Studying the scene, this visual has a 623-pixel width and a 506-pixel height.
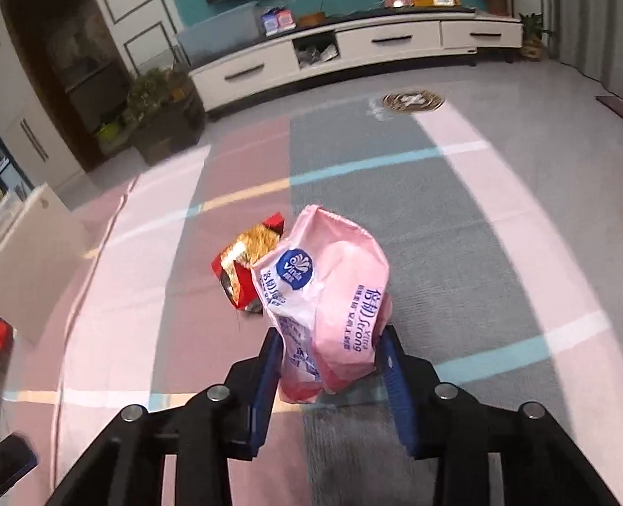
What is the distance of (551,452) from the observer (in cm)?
4.3

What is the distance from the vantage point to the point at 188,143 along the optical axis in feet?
5.06

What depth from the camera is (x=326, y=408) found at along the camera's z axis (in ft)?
0.52

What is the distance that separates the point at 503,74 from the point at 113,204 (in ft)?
6.39

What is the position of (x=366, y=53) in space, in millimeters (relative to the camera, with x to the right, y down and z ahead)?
(284, -1119, 1405)

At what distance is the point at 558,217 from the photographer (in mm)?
638

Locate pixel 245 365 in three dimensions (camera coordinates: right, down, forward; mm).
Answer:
(-22, 37, 93)

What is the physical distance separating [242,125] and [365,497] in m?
1.67

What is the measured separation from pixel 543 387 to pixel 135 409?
0.19 metres

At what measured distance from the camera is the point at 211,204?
12.48 inches

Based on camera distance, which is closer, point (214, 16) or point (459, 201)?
point (459, 201)

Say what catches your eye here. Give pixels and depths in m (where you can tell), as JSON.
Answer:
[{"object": "carpet", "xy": [437, 215], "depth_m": 0.224}, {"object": "round patterned mat", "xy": [413, 101], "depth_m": 0.355}, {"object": "white board", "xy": [29, 259]}]

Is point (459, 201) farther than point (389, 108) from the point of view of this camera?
No

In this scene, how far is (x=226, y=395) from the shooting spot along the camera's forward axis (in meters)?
0.07

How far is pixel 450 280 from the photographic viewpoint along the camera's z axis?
7.34 inches

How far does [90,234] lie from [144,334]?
249mm

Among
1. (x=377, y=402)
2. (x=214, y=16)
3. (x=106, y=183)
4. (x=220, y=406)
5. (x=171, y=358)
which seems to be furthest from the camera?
(x=106, y=183)

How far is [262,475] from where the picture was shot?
13.9 centimetres
